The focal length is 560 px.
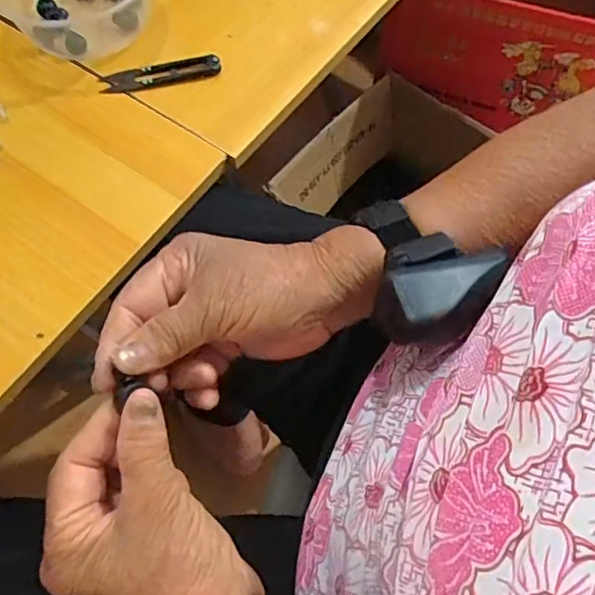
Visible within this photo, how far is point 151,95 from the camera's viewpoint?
1.525 feet

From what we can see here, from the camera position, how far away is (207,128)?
455 millimetres

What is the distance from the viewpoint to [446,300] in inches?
10.13

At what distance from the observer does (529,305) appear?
219 mm

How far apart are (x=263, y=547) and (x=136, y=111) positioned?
0.356 meters

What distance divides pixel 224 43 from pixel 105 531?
16.44 inches

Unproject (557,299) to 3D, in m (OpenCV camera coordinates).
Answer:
(0.091, 0.001, 0.194)

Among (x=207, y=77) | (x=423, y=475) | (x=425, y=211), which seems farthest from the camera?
(x=207, y=77)

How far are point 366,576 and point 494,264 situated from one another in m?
0.156

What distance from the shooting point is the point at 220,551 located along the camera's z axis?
0.783 ft

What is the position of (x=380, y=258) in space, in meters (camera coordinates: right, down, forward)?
(0.042, -0.019, 0.279)

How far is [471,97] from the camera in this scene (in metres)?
0.887

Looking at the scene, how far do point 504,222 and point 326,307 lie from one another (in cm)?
10.3

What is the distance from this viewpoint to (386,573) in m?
0.230

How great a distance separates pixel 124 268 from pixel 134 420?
7.01 inches

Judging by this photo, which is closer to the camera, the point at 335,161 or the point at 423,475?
the point at 423,475

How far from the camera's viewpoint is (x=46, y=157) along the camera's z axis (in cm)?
44.0

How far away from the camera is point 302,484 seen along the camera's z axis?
447 millimetres

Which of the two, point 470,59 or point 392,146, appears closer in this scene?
point 470,59

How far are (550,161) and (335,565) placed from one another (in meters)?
0.228

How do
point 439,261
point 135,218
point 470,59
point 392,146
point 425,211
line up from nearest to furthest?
point 439,261, point 425,211, point 135,218, point 470,59, point 392,146

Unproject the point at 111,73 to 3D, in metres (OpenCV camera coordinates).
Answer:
(-0.161, -0.194, 0.481)
